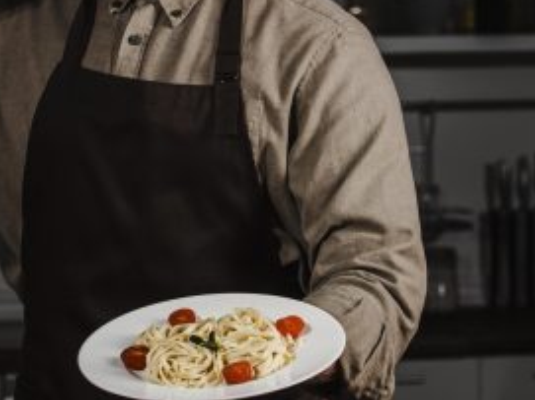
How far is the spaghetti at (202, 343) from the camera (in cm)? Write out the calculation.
Edges: (122, 350), (296, 353)
True size ≈ 19.5 cm
Apparent size = √((296 - 122)² + (353 - 350)²) = 174 px
Focal length ≈ 1950 px
Depth = focal length · true size / apparent size = 1950 · 19.5 / 174 = 218.5 cm
